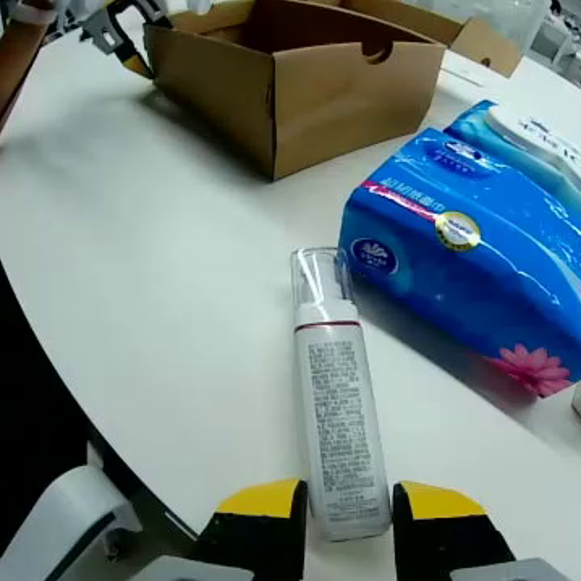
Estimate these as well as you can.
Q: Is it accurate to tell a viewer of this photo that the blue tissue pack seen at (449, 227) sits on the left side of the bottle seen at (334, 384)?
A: no
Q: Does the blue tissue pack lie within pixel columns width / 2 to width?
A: yes
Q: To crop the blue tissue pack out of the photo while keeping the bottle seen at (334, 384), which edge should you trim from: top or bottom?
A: top
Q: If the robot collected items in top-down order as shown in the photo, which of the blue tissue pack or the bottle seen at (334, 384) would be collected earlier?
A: the blue tissue pack
